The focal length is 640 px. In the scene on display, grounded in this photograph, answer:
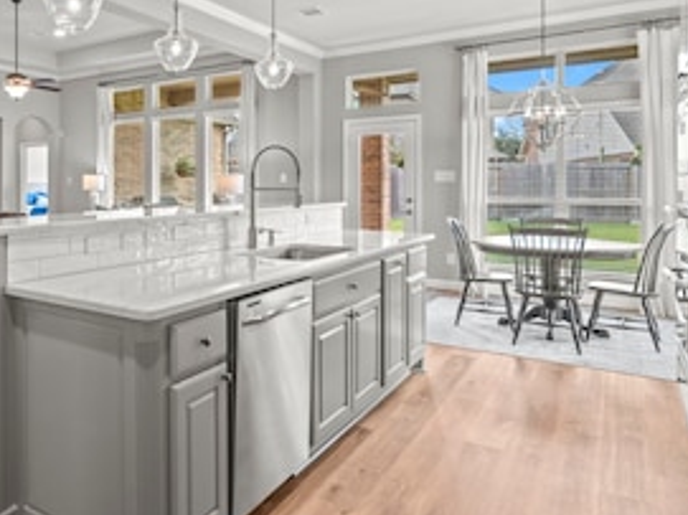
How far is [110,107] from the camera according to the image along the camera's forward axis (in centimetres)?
890

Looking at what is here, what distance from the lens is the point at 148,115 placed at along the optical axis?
881 cm

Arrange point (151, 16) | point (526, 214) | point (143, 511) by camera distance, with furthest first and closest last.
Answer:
point (526, 214), point (151, 16), point (143, 511)

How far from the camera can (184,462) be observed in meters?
1.96

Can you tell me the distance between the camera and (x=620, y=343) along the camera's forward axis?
577 centimetres

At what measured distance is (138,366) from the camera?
1.80 meters

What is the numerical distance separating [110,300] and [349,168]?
6.56m

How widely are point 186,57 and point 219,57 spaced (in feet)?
15.1

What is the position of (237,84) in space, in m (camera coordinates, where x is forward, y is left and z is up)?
(8.46, 1.46, 2.35)

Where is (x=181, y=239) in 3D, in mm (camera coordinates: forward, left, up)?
(3049, 802, 85)

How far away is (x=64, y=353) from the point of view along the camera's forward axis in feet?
6.30

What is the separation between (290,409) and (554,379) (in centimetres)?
255

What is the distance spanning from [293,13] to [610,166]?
3.53m

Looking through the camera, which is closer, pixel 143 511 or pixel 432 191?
pixel 143 511

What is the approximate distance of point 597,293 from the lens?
19.0 ft

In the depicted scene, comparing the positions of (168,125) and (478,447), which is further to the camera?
(168,125)

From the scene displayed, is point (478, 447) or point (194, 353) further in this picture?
point (478, 447)

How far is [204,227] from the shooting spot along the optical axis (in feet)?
10.6

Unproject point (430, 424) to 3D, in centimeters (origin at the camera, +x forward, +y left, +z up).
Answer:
(368, -37, -84)

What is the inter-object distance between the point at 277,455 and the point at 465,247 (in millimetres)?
3689

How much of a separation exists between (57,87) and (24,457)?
8.25 metres

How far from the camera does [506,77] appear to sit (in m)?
7.72

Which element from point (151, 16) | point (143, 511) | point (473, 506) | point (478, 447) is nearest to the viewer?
point (143, 511)
